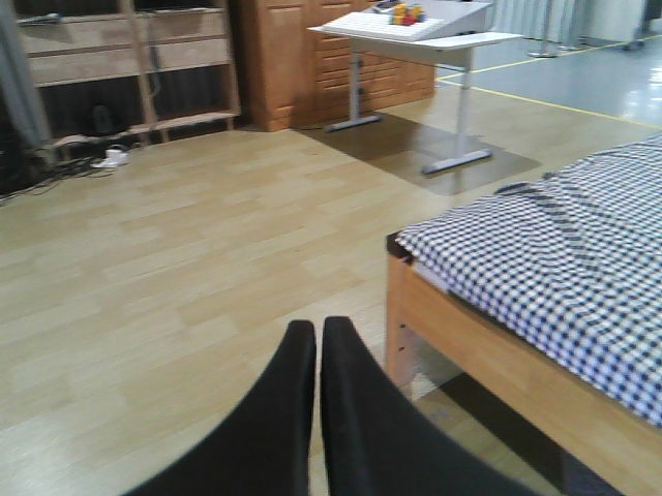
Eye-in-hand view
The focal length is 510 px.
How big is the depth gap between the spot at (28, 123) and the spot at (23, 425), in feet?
6.1 ft
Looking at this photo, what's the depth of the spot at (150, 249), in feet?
6.8 ft
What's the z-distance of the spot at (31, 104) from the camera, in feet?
10.0 ft
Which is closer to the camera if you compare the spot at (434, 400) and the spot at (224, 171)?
The spot at (434, 400)
